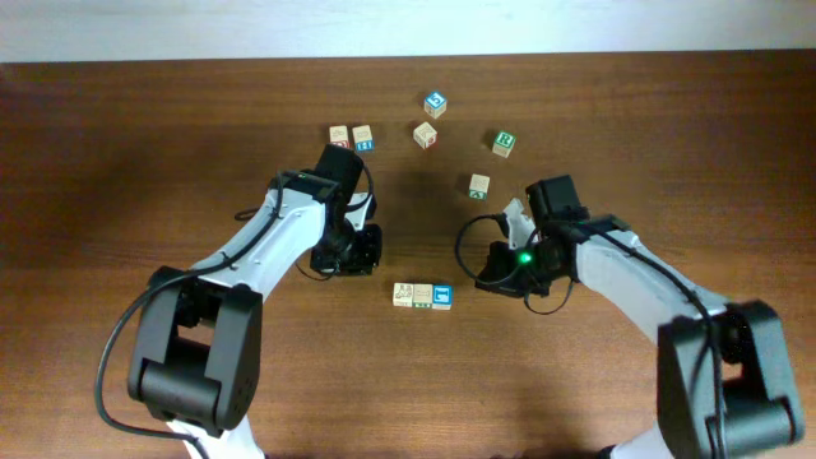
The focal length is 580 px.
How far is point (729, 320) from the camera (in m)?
0.49
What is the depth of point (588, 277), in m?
0.64
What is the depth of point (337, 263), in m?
0.80
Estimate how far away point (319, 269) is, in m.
0.81
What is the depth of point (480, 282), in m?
0.89
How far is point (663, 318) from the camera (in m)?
0.50
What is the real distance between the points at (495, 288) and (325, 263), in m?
0.24
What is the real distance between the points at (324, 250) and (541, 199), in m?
0.29
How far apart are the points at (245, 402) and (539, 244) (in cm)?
43.6
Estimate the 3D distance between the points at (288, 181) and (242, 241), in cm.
12.7
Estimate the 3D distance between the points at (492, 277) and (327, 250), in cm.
22.7
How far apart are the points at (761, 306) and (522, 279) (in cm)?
34.9
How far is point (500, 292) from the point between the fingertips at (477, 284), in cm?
8.7
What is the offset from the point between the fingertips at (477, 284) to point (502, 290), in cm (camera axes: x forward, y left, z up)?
-9.6, -2.4, 0.2
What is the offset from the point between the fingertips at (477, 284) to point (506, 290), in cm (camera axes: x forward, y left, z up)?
-9.6, -2.9, 0.2
